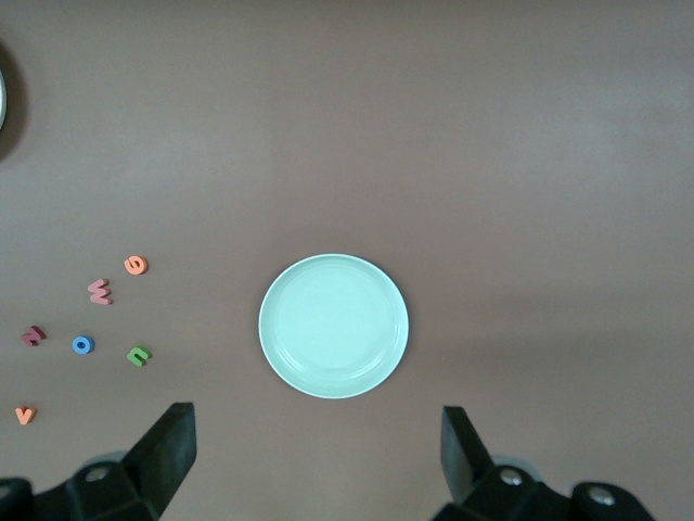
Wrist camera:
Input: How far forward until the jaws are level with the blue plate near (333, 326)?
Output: Something like 16.1 inches.
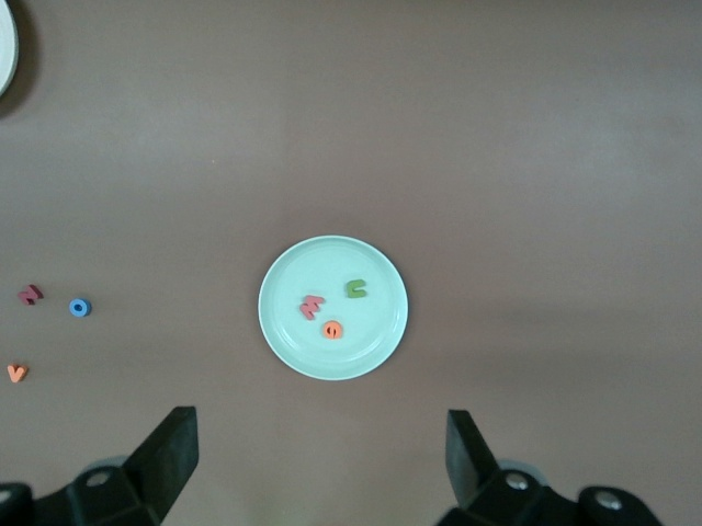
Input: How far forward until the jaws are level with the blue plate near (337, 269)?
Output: Something like 16.4 inches.
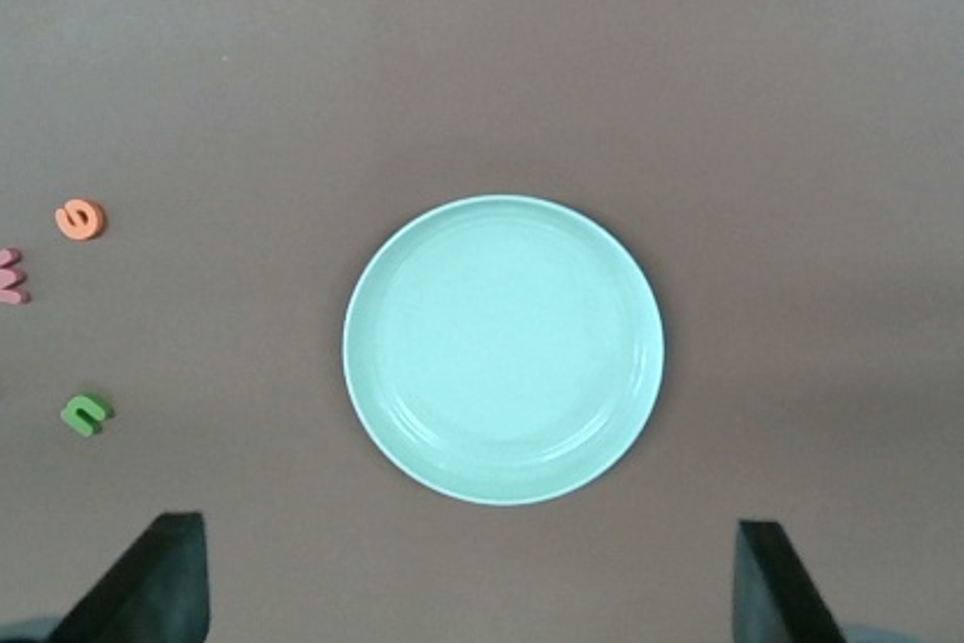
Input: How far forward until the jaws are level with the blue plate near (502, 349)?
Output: Something like 16.1 inches.
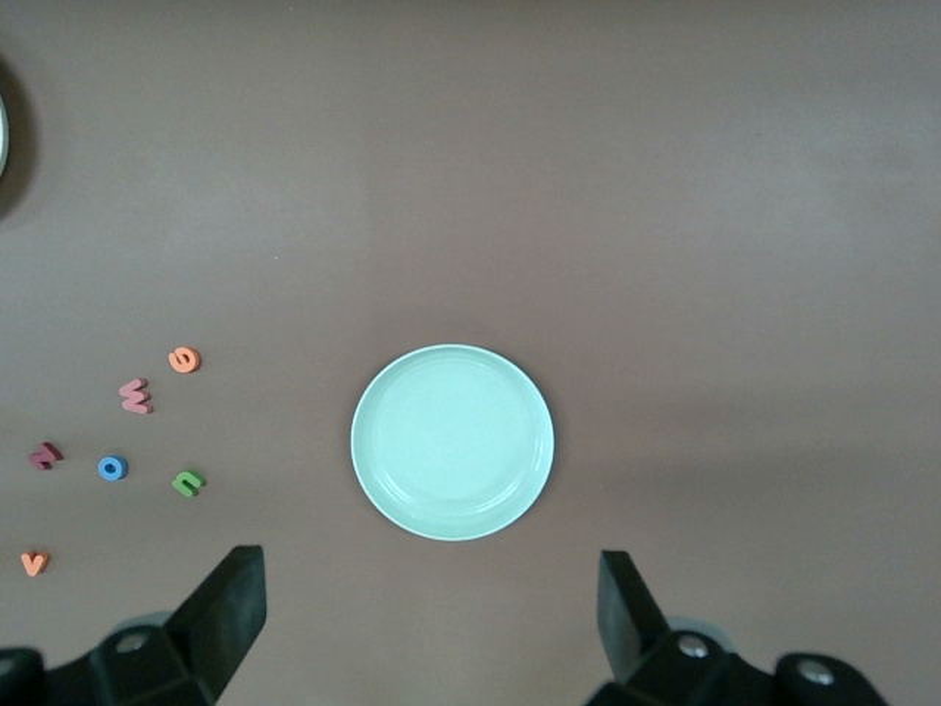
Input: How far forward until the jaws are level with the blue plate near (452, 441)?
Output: Something like 16.1 inches.
